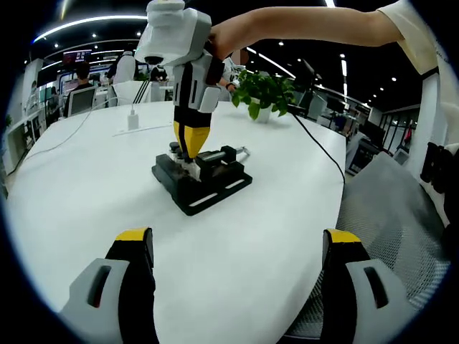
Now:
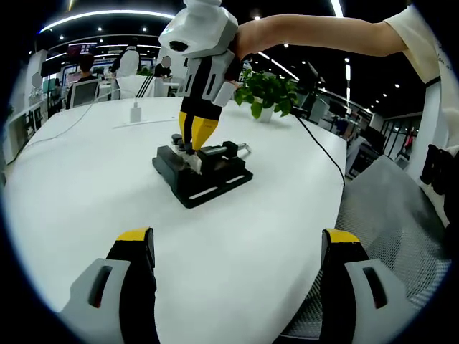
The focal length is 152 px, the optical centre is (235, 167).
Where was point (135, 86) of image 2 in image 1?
[131, 92]
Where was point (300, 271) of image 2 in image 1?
[302, 274]
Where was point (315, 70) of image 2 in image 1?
[311, 67]
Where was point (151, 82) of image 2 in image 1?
[148, 87]
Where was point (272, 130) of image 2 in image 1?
[271, 130]
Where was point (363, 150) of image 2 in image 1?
[362, 145]
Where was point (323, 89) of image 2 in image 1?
[320, 85]
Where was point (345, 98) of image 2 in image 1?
[342, 94]
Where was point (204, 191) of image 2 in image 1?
[204, 198]
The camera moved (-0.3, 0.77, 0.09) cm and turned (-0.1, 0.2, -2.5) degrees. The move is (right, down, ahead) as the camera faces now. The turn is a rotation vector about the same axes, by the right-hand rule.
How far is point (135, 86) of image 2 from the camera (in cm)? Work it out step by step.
In image 1: (131, 92)
Lens distortion: too large to triangulate
Estimated depth ≈ 81.2 cm
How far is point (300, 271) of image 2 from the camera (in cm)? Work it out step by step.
In image 1: (302, 274)
Lens distortion: too large to triangulate
Estimated depth ≈ 13.7 cm
